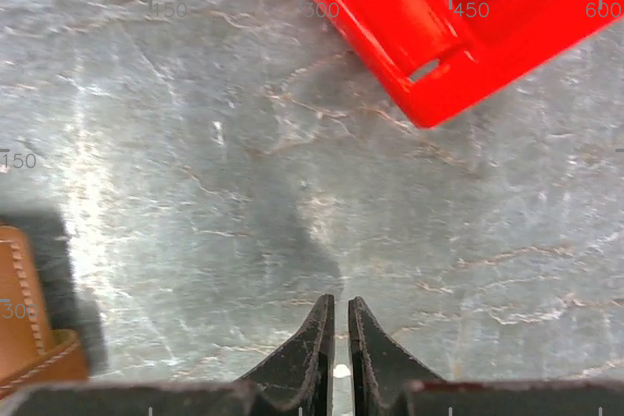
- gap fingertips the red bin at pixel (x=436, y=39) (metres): 0.088
